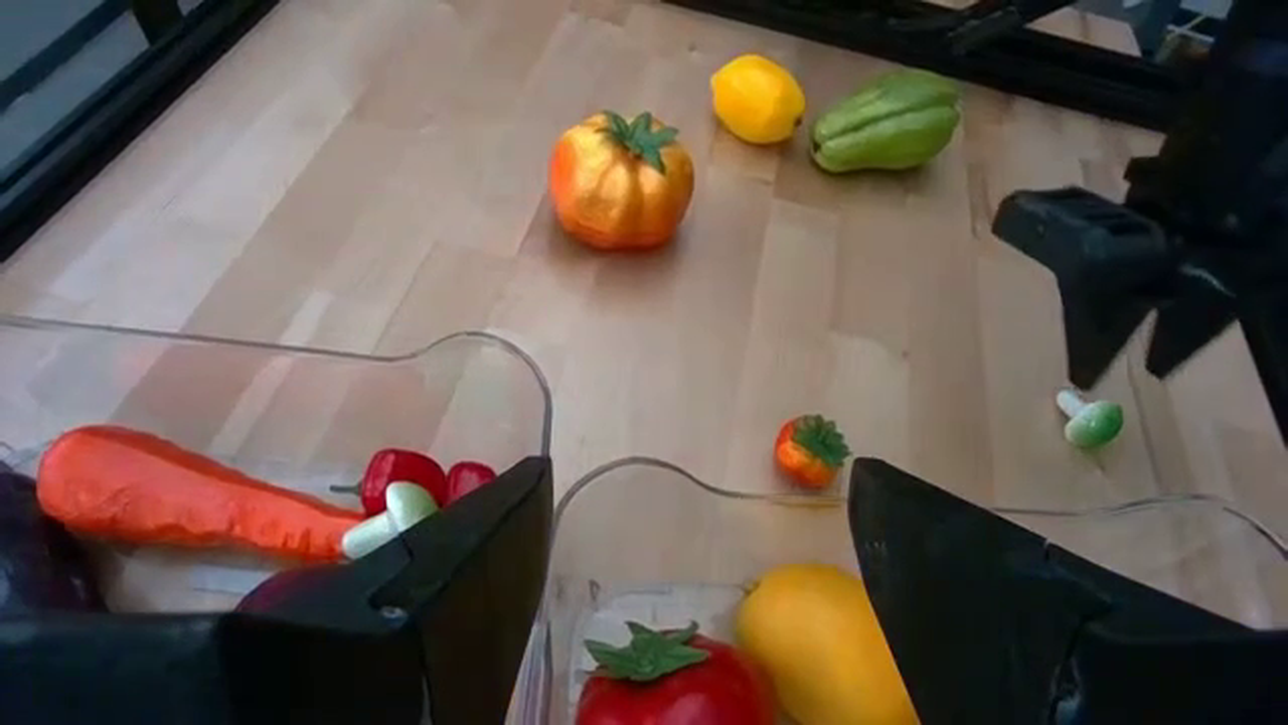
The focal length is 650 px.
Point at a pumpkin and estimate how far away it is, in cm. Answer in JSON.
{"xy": [622, 180], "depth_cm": 34.2}
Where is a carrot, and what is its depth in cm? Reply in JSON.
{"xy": [182, 496], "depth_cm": 24.7}
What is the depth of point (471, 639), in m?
0.069
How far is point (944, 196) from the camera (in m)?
0.447
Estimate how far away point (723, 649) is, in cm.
21.7
